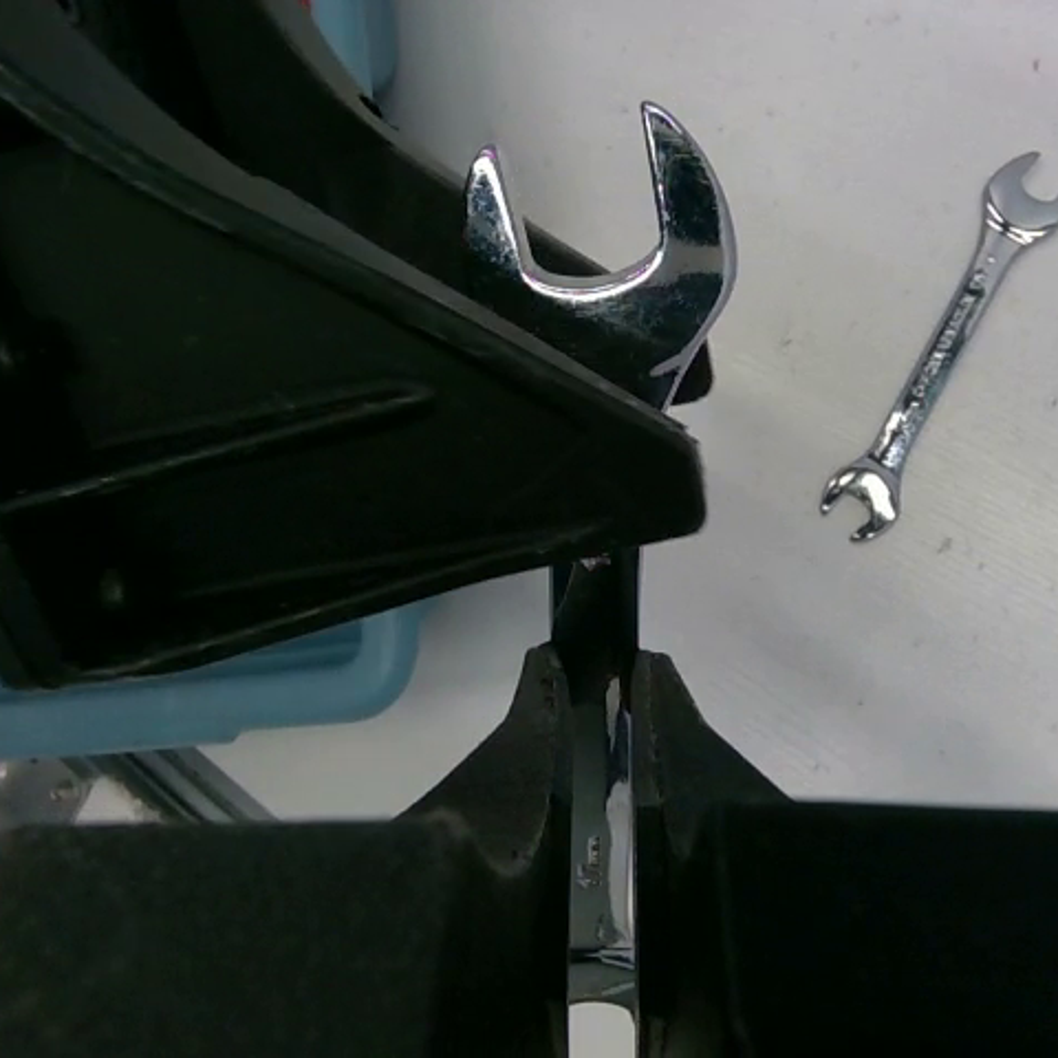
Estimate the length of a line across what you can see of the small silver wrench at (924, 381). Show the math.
Real size ~ 13.0 cm
Endpoints: (857, 500), (1030, 195)
Size in pixels = sqrt((1030 - 857)**2 + (500 - 195)**2) = 351 px
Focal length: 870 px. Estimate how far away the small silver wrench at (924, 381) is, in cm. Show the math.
Distance = focal length * real size / size in pixels = 870 * 13.0 / 351 = 32.2 cm
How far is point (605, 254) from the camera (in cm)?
37.8
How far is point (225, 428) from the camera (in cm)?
10.6
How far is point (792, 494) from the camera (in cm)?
34.7
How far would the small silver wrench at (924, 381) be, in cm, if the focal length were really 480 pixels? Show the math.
Distance = focal length * real size / size in pixels = 480 * 13.0 / 351 = 17.8 cm
